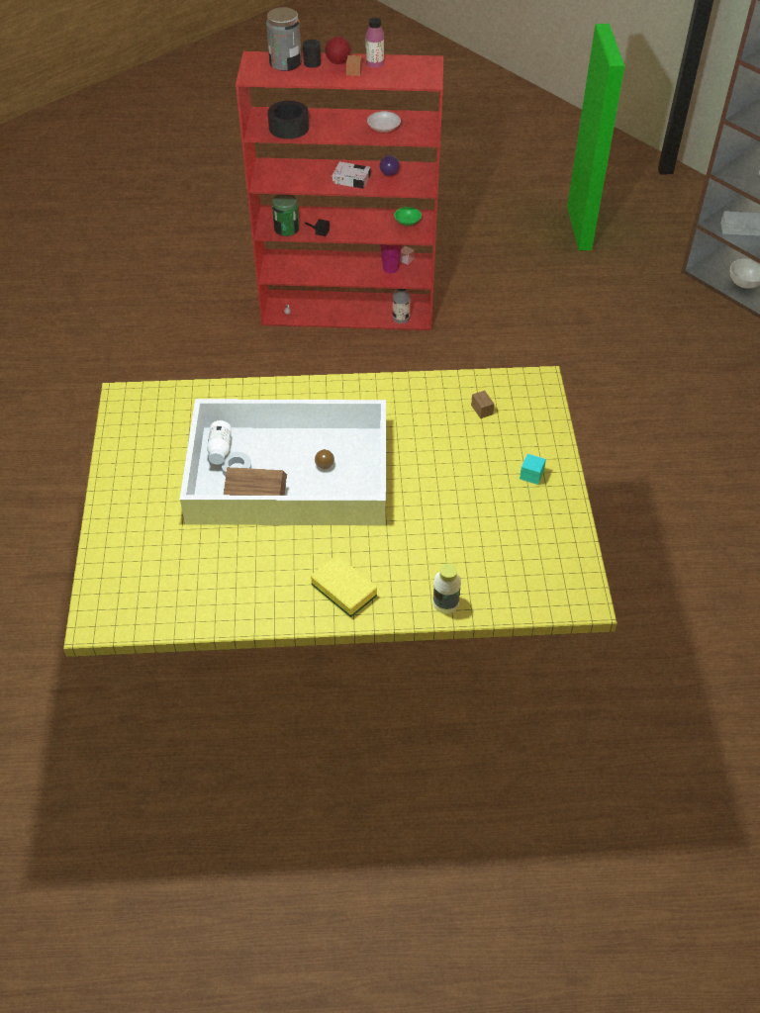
(1) Checking: how far is the block near (482,404) from my camera right now? Use feet. Number only.
Solution: 7.5
(2) Which object has the greater depth, the spot at (39,356) or the spot at (366,506)?
Solution: spot at (39,356)
(3) How far does the bottle near (219,441) lie from the point of view of this shot? Use feet. Number only.
Solution: 7.2
(4) Looking at this photo, would you say the cube near (532,469) is nearer to the camera than the spot at (381,648)? Reply YES or NO.
Solution: YES
(5) the depth at the spot at (651,691)? Use feet. Number only.
Solution: 8.8
(6) How far would I have to move to get from the bottle near (219,441) to the cube near (532,469) in a straight line? Use feet. Number only.
Solution: 2.0
